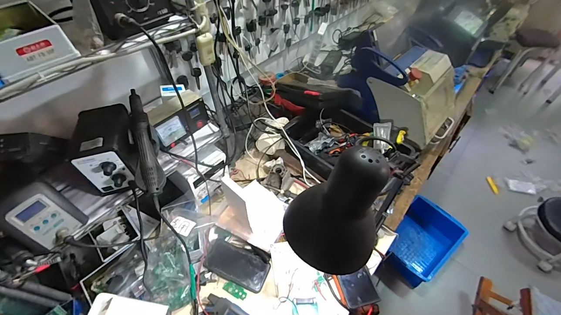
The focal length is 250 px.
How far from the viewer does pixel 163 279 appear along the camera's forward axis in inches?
22.85

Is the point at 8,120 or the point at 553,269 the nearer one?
the point at 8,120

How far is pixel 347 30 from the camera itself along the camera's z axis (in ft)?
4.663

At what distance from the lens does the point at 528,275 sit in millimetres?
1292

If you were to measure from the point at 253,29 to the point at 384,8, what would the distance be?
3.458 ft

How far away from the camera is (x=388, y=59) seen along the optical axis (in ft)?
2.421

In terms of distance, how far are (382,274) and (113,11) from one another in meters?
1.446

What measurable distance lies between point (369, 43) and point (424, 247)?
3.953ft

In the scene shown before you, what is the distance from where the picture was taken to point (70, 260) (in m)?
0.647

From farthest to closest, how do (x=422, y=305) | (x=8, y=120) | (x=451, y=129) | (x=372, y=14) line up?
1. (x=372, y=14)
2. (x=422, y=305)
3. (x=451, y=129)
4. (x=8, y=120)

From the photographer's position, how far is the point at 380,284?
1260 mm

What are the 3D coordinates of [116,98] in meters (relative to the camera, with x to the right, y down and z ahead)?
(-0.466, -0.167, 0.710)

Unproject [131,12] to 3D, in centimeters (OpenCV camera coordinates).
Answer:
(-24.1, -23.6, 40.6)

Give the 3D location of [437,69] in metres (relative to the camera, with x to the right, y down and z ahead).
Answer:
(0.495, -0.277, 0.788)

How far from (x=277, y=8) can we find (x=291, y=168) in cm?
59.4

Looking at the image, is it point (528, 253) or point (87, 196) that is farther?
point (528, 253)

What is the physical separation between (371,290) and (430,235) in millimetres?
1149

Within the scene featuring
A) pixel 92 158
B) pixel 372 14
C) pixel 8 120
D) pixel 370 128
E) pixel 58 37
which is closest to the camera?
pixel 58 37

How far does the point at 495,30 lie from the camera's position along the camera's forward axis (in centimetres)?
116.7

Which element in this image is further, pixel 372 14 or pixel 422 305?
pixel 372 14

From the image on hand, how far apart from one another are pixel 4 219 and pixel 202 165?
36.2 cm

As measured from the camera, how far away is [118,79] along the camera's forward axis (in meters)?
0.681

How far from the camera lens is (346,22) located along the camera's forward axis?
4.527 feet
